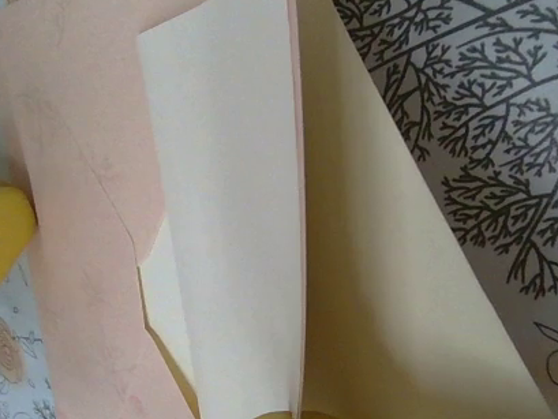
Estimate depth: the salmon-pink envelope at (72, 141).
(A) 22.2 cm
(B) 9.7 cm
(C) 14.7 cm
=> (C)
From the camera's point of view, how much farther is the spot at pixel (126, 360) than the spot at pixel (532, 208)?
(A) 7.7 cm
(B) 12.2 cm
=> (A)
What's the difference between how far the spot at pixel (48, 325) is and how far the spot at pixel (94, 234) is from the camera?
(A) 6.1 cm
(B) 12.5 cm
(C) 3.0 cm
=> (C)
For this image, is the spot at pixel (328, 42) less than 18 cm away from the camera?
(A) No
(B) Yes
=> (B)
